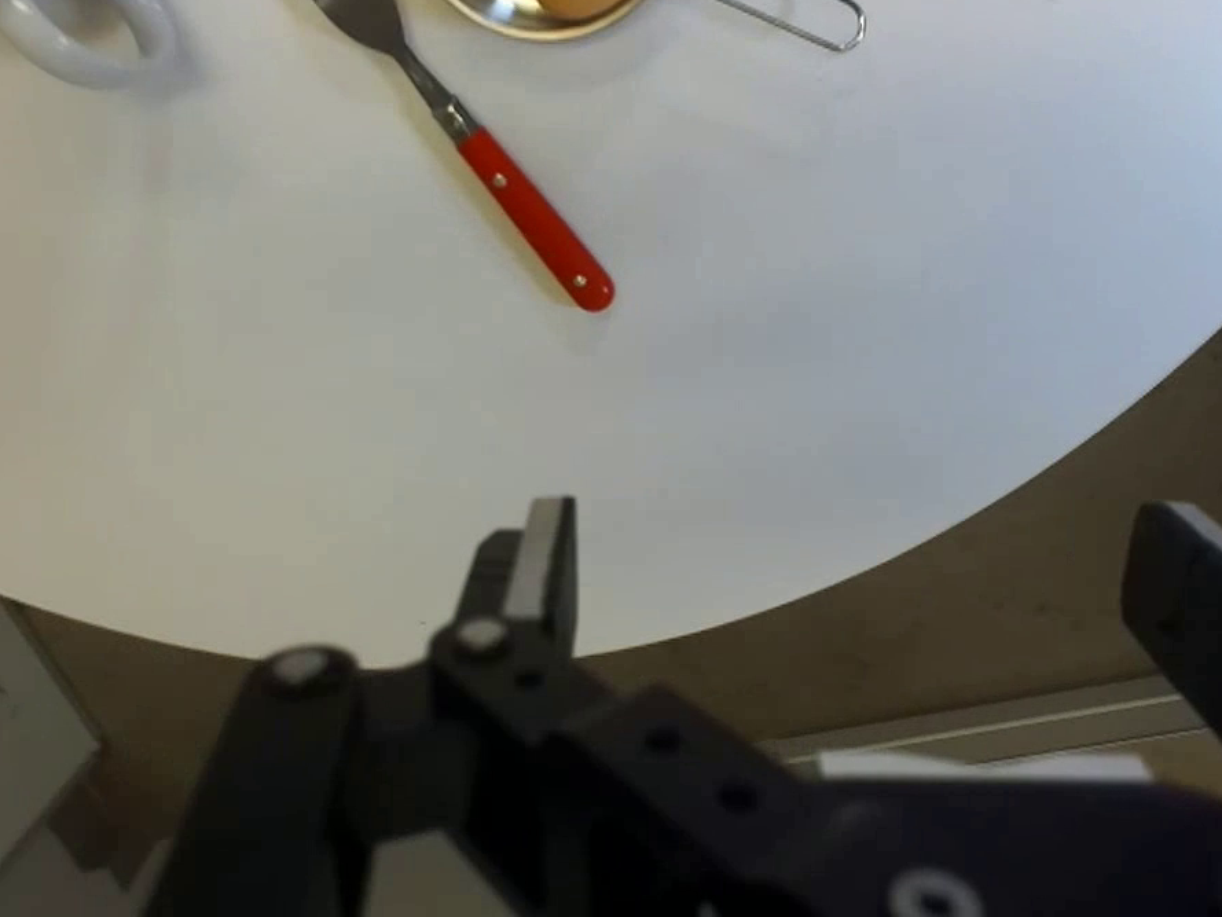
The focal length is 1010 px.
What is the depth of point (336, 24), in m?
0.387
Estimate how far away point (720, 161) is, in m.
0.397
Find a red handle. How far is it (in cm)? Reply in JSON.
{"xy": [562, 252], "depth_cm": 40.5}
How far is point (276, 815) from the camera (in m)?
0.086
